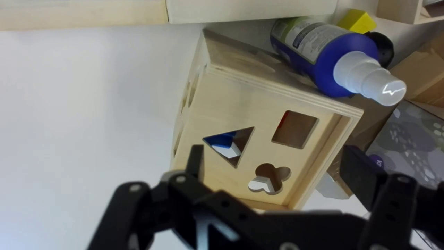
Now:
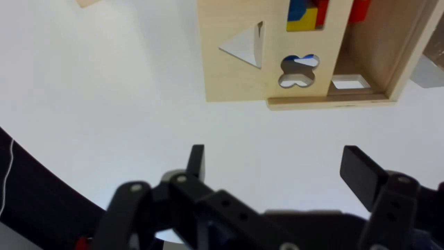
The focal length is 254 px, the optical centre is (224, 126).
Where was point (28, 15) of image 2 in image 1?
out of view
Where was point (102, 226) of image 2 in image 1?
on the gripper
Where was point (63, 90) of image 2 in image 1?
out of view
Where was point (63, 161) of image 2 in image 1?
out of view
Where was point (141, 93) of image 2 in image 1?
[27, 139]
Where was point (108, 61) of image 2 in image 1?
out of view
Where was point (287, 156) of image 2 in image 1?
hidden
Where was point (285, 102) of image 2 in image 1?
hidden
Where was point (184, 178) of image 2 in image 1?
on the gripper
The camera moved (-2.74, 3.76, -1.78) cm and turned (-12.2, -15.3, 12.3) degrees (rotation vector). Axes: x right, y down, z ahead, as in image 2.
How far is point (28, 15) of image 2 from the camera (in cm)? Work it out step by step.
Match in image 1: out of view, so can't triangulate
Depth by eye ~ 33.2 cm
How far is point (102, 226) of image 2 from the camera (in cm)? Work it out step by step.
Match in image 1: it moves with the camera, so can't triangulate
Depth by eye ~ 8.7 cm
